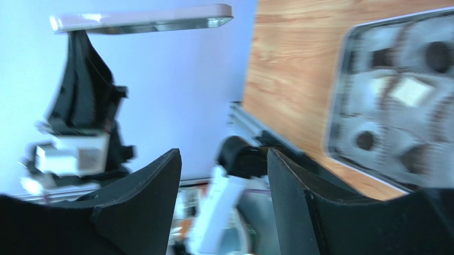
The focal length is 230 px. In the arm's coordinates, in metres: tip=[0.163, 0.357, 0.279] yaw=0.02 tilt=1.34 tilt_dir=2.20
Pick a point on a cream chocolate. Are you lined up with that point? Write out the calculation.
Cream chocolate: pixel (410, 90)
Where the gripper would land, going straight down: (434, 144)
Offset right in the picture: about -0.023 m
Offset up in the picture: about 0.060 m
Picture right, in the arm's axes = (cos(yaw), sin(yaw)) = (cos(0.02), sin(0.02)) = (1.000, 0.020)
Picture up, in the arm's axes = (-sin(yaw), cos(yaw)) = (-0.020, 1.000)
Move = offset right * picture right + offset up * picture up = -0.023 * (1.000, 0.020) + 0.060 * (-0.020, 1.000) = (-0.024, 0.060) m
Goal = tip + move = (0.163, 0.357) + (-0.024, 0.060) = (0.139, 0.417) m
Length of the move = sqrt((-0.024)^2 + 0.060^2) = 0.065 m
Lined up (within 0.02 m)? 0.065 >= 0.02, so no
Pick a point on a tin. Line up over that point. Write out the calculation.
Tin: pixel (341, 80)
Where the gripper would land, going straight down: (434, 144)
Offset right in the picture: about -0.103 m
Offset up in the picture: about 0.090 m
Picture right, in the arm's axes = (cos(yaw), sin(yaw)) = (cos(0.02), sin(0.02)) = (1.000, 0.020)
Picture up, in the arm's axes = (-sin(yaw), cos(yaw)) = (-0.020, 1.000)
Move = offset right * picture right + offset up * picture up = -0.103 * (1.000, 0.020) + 0.090 * (-0.020, 1.000) = (-0.105, 0.088) m
Goal = tip + move = (0.163, 0.357) + (-0.105, 0.088) = (0.058, 0.445) m
Length of the move = sqrt((-0.105)^2 + 0.088^2) = 0.137 m
Lined up to begin with (within 0.02 m)? 0.137 >= 0.02, so no
